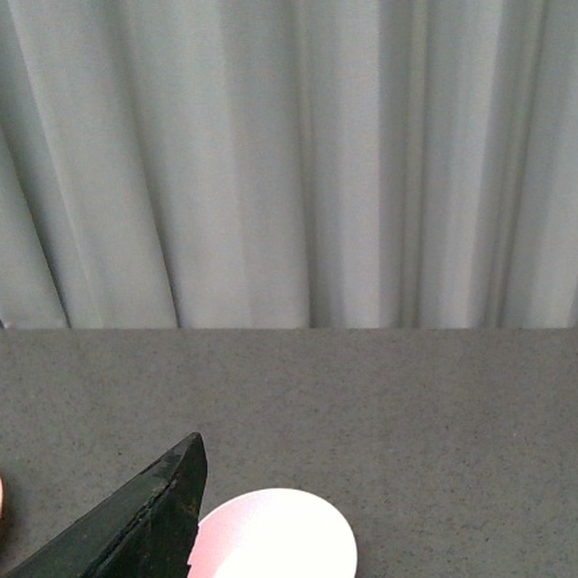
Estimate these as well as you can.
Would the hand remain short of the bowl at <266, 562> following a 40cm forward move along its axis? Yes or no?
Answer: no
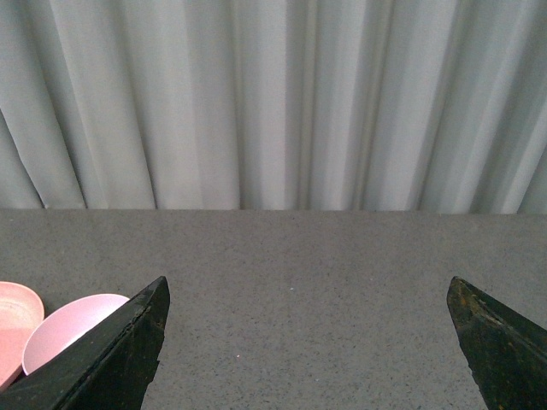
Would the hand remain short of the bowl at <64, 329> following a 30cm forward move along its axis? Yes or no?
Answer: no
